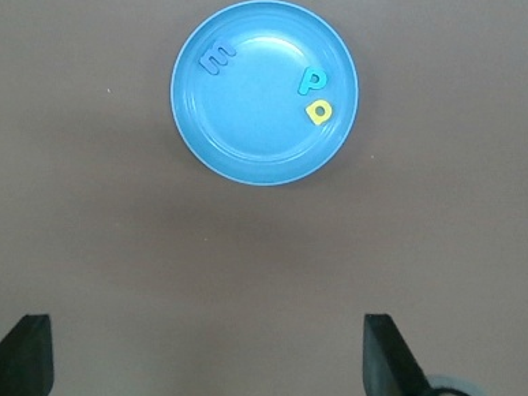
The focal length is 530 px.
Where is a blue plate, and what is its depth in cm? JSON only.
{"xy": [259, 150], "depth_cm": 58.7}
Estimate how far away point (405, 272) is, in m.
0.619
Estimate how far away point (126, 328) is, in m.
0.639
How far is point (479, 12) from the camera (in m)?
0.563
